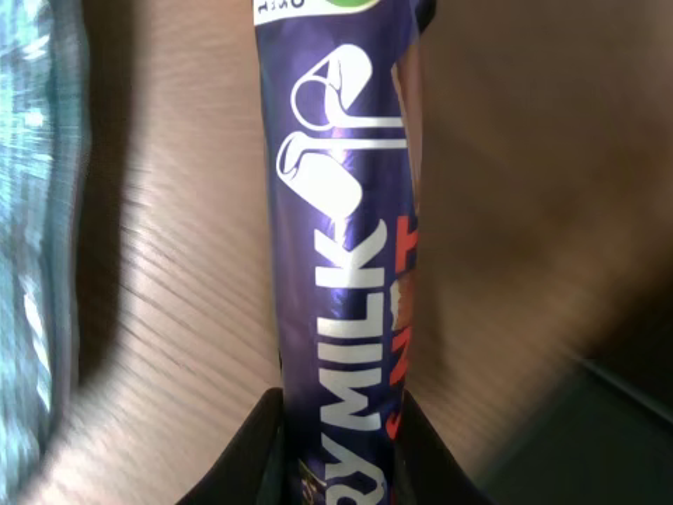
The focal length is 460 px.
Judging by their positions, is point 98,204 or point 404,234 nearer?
point 404,234

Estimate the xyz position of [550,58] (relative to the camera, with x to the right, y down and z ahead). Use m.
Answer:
(0.057, -0.052, 0.121)

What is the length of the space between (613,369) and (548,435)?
0.096 ft

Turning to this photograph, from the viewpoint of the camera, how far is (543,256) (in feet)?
0.45

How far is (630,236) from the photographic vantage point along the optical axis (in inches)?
5.54

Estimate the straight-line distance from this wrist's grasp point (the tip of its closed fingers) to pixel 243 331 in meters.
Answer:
0.04

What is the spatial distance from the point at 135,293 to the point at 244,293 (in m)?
0.03

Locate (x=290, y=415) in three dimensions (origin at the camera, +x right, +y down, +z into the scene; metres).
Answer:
(-0.007, 0.026, 0.072)

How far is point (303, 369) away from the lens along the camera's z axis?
67 millimetres

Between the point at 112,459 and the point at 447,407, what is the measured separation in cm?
10.1

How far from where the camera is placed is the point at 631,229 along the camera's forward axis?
0.14 meters

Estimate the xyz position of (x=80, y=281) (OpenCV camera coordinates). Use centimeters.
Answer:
(-6.5, 0.7, 11.4)

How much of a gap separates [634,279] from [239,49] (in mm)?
137

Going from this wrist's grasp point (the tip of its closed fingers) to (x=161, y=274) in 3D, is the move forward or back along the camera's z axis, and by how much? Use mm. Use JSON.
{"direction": "forward", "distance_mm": 22}

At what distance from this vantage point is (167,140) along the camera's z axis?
4.31 inches

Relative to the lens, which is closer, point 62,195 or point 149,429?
point 62,195

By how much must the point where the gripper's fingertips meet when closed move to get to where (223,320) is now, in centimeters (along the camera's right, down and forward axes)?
(-2.9, -1.6, 2.8)

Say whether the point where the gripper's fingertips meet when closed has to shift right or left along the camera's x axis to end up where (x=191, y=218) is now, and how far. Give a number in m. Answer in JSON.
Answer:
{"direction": "left", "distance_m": 0.035}

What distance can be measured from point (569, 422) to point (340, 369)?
106mm

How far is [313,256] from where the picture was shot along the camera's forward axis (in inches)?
2.37

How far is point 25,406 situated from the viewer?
3.73 inches

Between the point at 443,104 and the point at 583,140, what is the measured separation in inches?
1.74

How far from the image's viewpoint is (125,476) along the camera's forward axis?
130mm

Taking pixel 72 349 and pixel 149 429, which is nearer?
pixel 72 349

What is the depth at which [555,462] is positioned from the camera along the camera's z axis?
0.431 feet

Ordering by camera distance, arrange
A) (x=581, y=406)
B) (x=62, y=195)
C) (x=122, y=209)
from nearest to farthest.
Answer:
1. (x=62, y=195)
2. (x=122, y=209)
3. (x=581, y=406)

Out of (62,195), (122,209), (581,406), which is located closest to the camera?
(62,195)
